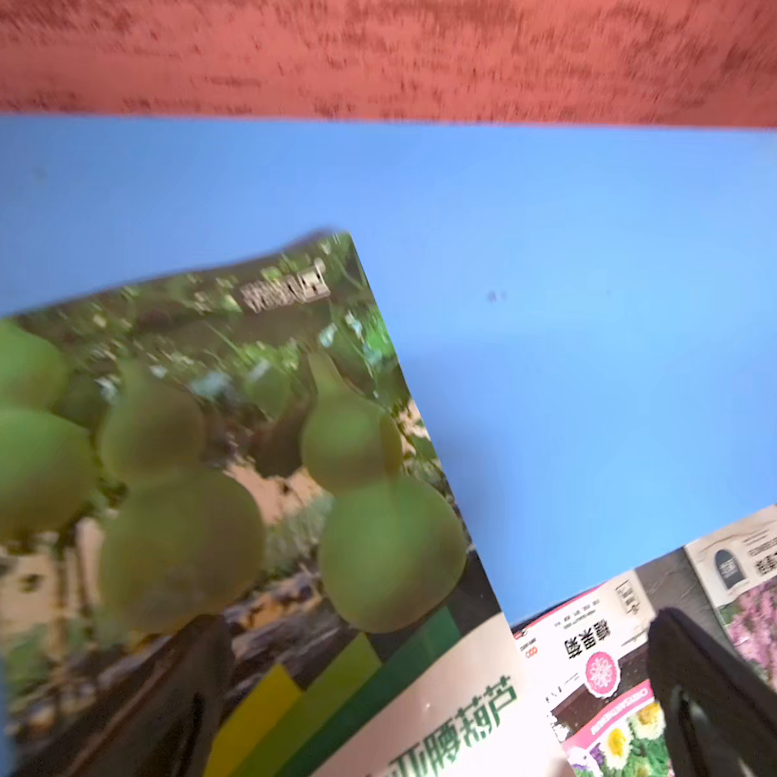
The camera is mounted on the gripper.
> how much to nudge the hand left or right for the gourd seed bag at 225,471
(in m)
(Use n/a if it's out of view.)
0.060 m to the left
